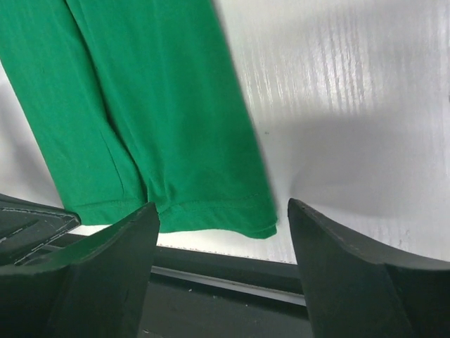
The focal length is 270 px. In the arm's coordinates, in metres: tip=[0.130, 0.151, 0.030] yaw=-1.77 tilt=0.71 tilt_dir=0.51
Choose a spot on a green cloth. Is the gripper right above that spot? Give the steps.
Green cloth: pixel (125, 84)
Where the gripper would land: (243, 188)
Gap right in the image: about -0.089 m
Gap up in the image: about 0.061 m
Image right, in the arm's axes = (cos(yaw), sin(yaw)) = (cos(-1.77), sin(-1.77)) = (-0.198, -0.980)
Image up, in the arm's axes = (-sin(yaw), cos(yaw)) = (0.980, -0.198)
Move = gap right * image right + gap up * image up = -0.089 * (-0.198, -0.980) + 0.061 * (0.980, -0.198) = (0.077, 0.075) m
Target = tip + move = (0.130, 0.151) + (0.077, 0.075) = (0.207, 0.226) m
Distance to move = sqrt(0.077^2 + 0.075^2) = 0.107 m
Lined up (within 0.02 m)? 0.107 >= 0.02, so no
